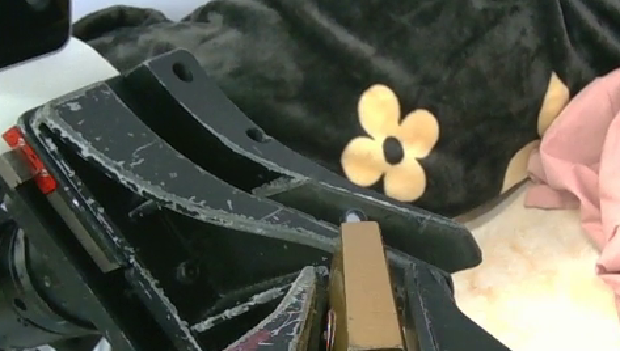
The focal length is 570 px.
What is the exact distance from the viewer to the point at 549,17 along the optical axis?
504 mm

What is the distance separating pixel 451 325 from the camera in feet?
0.315

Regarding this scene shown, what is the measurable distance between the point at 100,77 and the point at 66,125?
4.0cm

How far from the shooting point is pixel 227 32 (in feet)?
1.784

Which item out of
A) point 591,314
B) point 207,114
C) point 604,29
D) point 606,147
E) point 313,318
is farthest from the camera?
point 604,29

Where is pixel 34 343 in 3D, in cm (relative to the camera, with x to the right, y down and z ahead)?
(-10.7, 6.7, 23.7)

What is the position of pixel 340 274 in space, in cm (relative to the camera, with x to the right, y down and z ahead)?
(0.6, 1.9, 10.8)

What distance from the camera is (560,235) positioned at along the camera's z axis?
0.525 meters

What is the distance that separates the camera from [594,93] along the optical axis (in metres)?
0.520

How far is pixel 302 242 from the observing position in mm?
154

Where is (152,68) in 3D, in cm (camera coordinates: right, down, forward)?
(-4.8, -3.3, 18.7)

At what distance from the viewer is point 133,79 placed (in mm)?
188

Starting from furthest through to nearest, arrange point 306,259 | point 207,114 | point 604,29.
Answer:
1. point 604,29
2. point 207,114
3. point 306,259

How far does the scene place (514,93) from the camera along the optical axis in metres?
0.525

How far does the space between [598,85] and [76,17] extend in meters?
0.542

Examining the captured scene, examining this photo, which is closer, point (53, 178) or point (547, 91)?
point (53, 178)

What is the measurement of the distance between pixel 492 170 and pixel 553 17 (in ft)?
0.521

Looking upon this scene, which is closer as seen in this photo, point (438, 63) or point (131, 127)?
point (131, 127)

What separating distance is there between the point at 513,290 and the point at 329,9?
1.010 ft

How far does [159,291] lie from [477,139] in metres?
0.428

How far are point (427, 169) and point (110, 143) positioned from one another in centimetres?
40.2

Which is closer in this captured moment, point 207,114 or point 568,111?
point 207,114

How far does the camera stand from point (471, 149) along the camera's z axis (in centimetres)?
54.3
